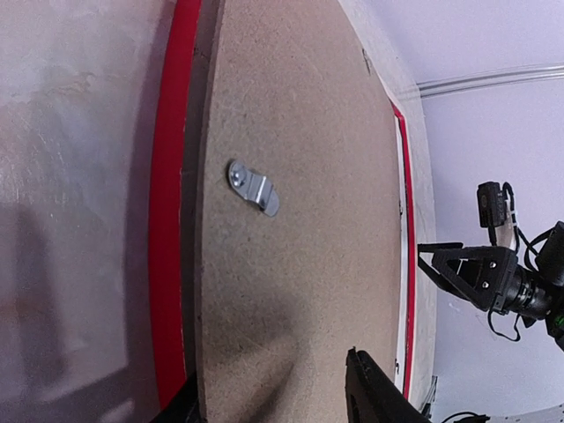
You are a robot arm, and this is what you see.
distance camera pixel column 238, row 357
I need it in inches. I'd estimate 3.3 in.
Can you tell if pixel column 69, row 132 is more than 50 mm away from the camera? Yes
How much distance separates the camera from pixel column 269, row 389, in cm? That's 9.6 cm.
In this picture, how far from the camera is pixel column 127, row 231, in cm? Depth: 9.6 cm.
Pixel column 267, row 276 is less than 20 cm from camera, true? Yes
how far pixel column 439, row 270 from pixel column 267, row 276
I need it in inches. 10.0 in or so.
